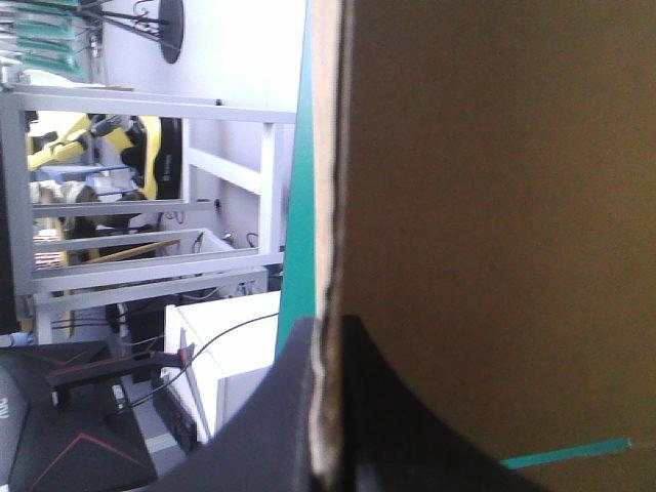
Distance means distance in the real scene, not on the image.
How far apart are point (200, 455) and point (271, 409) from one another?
0.014 metres

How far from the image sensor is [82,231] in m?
4.806

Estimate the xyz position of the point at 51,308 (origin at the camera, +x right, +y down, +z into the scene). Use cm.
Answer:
(-107.3, 34.3, 202.0)

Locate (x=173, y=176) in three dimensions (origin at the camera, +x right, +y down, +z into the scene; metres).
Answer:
(-1.325, -0.392, 4.482)

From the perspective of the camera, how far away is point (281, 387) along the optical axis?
85mm

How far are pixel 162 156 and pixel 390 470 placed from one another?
4.577m

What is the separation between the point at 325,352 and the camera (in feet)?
0.333

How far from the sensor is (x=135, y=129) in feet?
14.876

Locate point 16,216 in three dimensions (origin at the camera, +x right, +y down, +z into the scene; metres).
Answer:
(-1.038, -0.015, 1.733)

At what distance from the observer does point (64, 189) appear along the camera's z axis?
15.054ft

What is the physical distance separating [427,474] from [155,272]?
235.2 centimetres

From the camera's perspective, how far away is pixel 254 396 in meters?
0.083

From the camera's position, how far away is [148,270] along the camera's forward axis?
2254mm

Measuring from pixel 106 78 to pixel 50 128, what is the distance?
128.7cm

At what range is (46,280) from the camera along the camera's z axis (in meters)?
2.004

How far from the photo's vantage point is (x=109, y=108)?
184.2 centimetres
